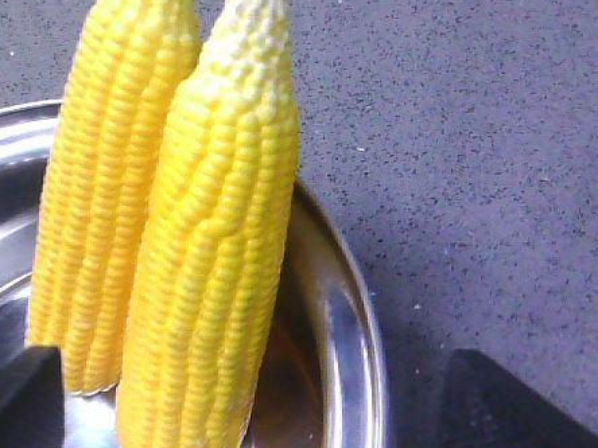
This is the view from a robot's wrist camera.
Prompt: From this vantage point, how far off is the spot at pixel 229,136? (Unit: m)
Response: About 0.182m from the camera.

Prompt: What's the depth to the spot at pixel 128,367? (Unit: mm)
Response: It's roughly 221mm from the lens.

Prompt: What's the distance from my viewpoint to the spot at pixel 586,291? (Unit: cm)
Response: Roughly 35.1cm from the viewpoint.

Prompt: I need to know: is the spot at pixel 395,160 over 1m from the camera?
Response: no

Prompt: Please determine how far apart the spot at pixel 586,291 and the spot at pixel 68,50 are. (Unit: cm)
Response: Close to 38.4cm.

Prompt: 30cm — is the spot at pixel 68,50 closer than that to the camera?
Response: no

